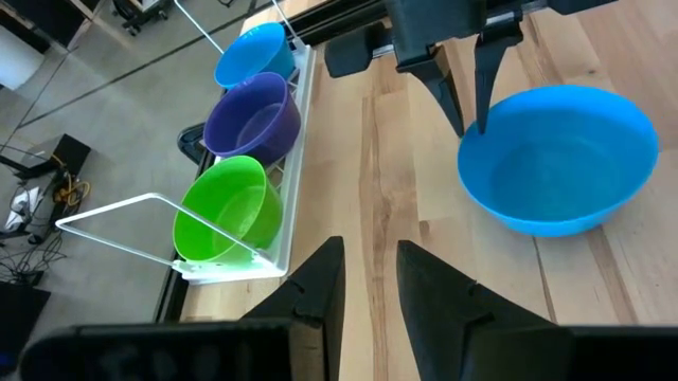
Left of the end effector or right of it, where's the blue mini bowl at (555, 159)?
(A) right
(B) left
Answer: (A) right
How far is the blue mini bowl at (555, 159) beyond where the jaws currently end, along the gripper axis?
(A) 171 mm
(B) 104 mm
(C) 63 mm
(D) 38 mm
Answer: (A) 171 mm
